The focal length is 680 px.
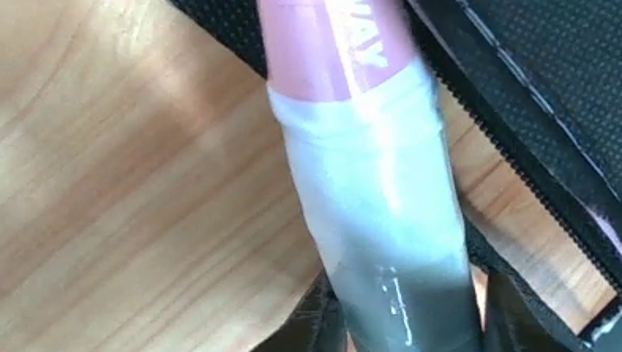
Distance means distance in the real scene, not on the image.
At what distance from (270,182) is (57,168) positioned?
0.124ft

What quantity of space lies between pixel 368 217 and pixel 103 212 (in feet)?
0.164

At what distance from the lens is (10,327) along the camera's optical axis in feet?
0.435

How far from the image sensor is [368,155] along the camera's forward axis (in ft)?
0.348

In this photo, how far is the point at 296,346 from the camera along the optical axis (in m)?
0.099

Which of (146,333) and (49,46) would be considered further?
(146,333)

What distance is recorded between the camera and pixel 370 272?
0.117 m

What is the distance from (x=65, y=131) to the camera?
0.123 m

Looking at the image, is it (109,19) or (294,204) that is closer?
(109,19)

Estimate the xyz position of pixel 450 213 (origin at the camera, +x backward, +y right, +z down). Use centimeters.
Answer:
(-11.8, 2.5, 0.7)

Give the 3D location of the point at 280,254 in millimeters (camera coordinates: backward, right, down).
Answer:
(-146, -6, 17)

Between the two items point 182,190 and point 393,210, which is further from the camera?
point 182,190

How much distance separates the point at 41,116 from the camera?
0.121m

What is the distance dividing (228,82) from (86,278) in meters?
0.045

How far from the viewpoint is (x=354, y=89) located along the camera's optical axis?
10.1 cm

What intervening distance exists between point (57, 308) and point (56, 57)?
4.7cm

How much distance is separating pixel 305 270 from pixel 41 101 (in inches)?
2.40

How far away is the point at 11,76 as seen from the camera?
11.7 centimetres

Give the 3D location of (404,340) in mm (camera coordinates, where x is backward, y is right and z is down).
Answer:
(-124, 17, 30)

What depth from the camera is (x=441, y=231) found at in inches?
4.60

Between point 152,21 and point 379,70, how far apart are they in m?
0.043
